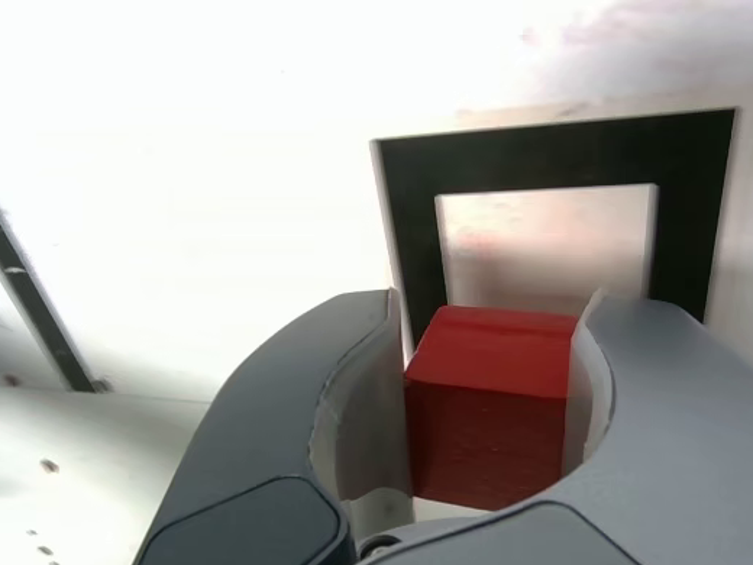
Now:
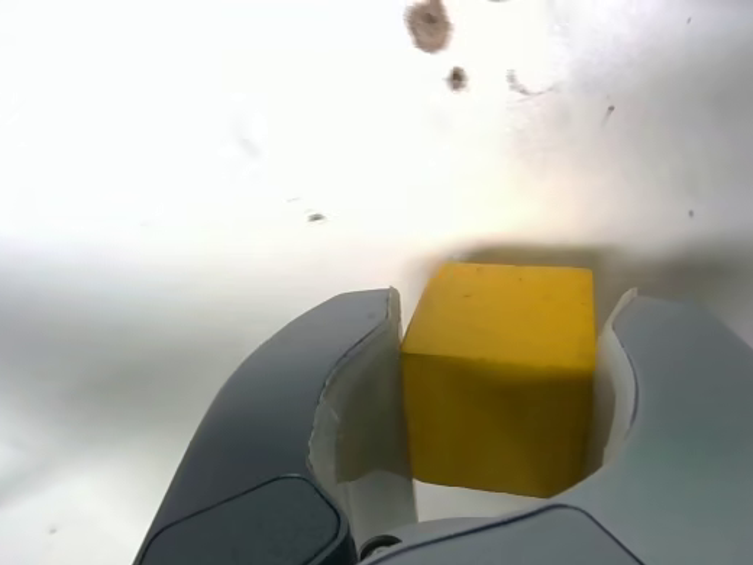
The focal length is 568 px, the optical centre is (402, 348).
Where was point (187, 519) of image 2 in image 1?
on the gripper
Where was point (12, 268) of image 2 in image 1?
hidden
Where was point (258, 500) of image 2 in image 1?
on the gripper
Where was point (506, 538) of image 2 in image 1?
on the gripper
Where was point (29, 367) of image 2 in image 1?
hidden
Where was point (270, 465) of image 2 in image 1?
on the gripper
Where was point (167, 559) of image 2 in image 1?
on the gripper
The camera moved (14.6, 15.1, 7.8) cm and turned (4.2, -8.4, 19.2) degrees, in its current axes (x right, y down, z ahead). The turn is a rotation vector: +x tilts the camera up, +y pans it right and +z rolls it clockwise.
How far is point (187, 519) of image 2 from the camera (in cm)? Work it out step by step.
Match in image 1: it moves with the camera, so can't triangulate
Depth by eye ≈ 7.3 cm
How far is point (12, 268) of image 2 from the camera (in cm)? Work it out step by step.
Match in image 1: hidden, so can't triangulate
Depth by eye ≈ 22.2 cm
